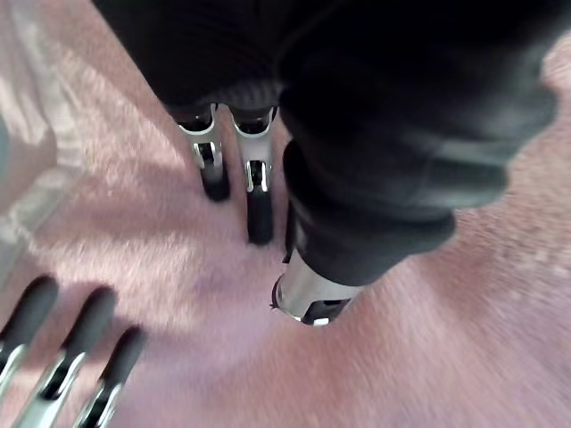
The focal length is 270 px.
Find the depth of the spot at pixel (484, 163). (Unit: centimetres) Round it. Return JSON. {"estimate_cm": 6}
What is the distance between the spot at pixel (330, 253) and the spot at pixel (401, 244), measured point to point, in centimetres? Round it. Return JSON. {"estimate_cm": 2}
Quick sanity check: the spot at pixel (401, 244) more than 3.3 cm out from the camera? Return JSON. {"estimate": true}
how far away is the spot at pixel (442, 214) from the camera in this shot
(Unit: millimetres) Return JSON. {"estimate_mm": 64}
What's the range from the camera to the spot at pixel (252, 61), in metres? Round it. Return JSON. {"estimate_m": 0.07}
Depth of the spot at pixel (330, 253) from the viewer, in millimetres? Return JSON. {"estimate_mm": 72}
